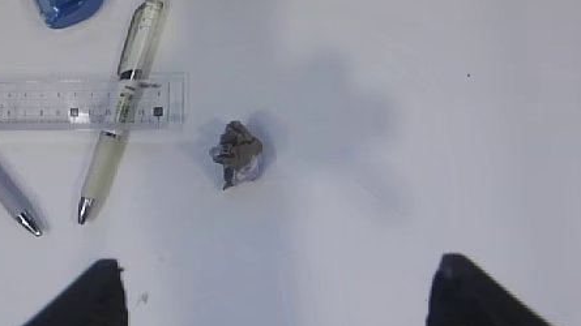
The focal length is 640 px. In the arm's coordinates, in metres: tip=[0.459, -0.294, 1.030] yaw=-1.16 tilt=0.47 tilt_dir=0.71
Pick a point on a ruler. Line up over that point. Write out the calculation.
Ruler: pixel (20, 103)
Going straight down, the gripper lands at: (329, 194)
Gap right in the image ≈ -0.185 m
Gap up in the image ≈ 0.054 m
Image right, in the arm's axes = (cos(yaw), sin(yaw)) = (cos(-1.16), sin(-1.16)) = (0.399, -0.917)
Image up, in the arm's axes = (-sin(yaw), cos(yaw)) = (0.917, 0.399)
Move = gap right × image right + gap up × image up = -0.185 × (0.399, -0.917) + 0.054 × (0.917, 0.399) = (-0.024, 0.191) m
Target = tip + move = (0.459, -0.294) + (-0.024, 0.191) = (0.435, -0.103) m
Distance to move = √((-0.024)² + 0.191²) = 0.193 m
Already lined up (within 0.02 m)? 0.193 ≥ 0.02, so no
